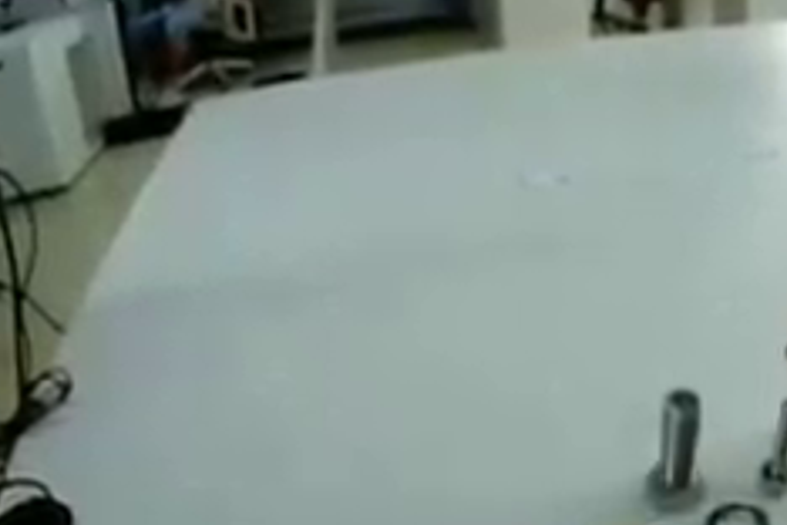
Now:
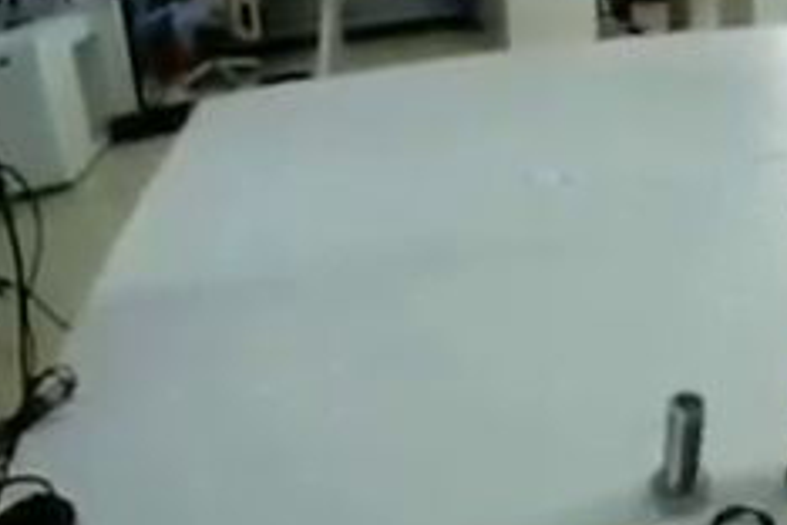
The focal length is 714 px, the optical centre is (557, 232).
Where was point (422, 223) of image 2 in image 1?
[416, 223]
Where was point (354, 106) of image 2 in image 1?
[349, 106]
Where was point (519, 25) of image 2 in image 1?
[513, 24]
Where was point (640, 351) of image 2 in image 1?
[636, 348]
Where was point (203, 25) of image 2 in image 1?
[197, 27]
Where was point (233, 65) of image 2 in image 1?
[227, 67]
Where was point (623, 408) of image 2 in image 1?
[619, 404]
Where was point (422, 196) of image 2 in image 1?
[416, 196]
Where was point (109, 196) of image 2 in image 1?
[104, 198]
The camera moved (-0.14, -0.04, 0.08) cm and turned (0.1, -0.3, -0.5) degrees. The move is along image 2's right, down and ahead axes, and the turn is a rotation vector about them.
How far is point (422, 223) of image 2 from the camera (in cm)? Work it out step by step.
Match in image 1: (416, 223)
Lens distortion: small
Without the rotation = (416, 223) rotated by (-0.1, 0.3, 0.5) degrees = (420, 223)
Shift in x = 420 − 422 = -2 px, too small to triangulate
Depth by eye ≈ 66.0 cm
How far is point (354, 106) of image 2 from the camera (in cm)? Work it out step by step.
Match in image 1: (349, 106)
Lens distortion: too large to triangulate
Depth by eye ≈ 102.4 cm
